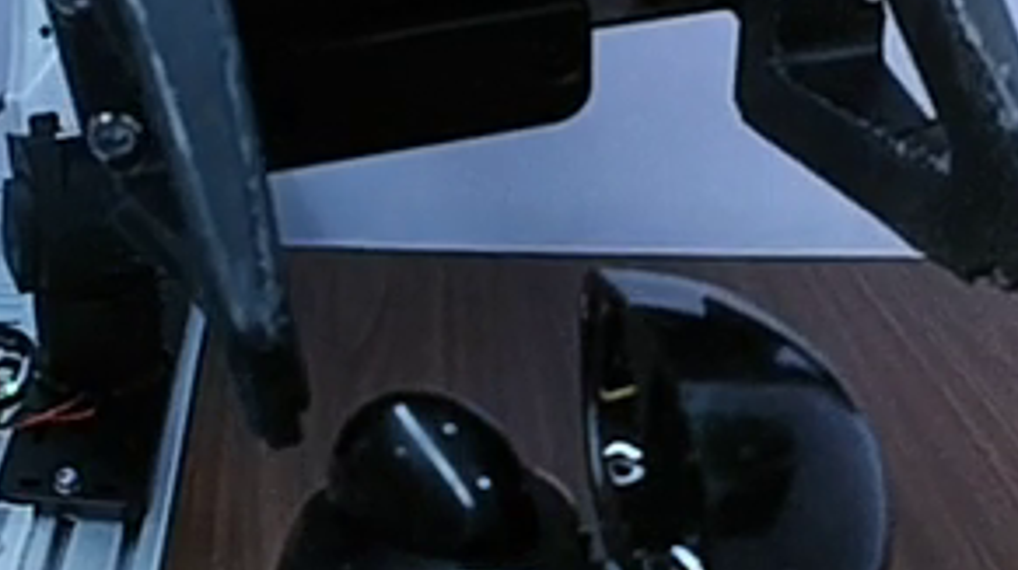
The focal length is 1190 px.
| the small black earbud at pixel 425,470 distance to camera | 82 mm |
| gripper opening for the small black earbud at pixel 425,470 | 15 mm |
